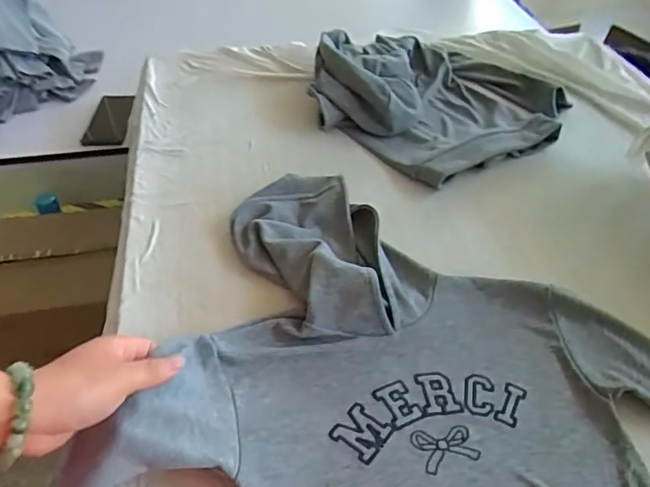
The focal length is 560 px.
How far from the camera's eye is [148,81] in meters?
0.988

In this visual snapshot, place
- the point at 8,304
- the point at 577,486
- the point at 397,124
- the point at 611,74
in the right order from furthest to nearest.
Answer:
the point at 8,304 → the point at 611,74 → the point at 397,124 → the point at 577,486

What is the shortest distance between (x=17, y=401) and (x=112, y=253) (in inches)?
43.43

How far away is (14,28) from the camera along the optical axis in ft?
3.698

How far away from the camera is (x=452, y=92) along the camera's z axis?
3.346 feet

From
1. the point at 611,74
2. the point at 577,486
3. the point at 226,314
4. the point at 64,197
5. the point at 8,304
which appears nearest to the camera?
the point at 577,486

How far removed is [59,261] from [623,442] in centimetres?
132.4

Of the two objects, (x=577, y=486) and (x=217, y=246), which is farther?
(x=217, y=246)

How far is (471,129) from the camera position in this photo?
0.881 m

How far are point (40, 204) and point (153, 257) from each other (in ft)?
4.431

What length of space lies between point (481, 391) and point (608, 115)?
66.0 cm

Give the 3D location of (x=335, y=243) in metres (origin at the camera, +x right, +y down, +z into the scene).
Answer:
(0.013, -0.001, 0.684)

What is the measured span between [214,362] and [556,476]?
13.15 inches

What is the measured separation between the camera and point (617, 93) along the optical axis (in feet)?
3.618

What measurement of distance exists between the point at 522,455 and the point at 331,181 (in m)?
0.395

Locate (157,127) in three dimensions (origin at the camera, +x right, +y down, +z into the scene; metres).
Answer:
(-0.263, -0.183, 0.875)

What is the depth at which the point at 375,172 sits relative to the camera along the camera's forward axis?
830mm

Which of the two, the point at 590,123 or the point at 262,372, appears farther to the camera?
the point at 590,123

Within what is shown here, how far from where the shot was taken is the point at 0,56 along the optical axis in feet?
3.532

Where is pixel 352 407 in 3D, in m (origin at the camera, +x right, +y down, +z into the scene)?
(0.026, 0.158, 0.533)

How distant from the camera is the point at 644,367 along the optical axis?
0.578 m

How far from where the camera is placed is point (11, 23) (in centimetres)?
113.1

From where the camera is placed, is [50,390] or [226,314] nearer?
[50,390]
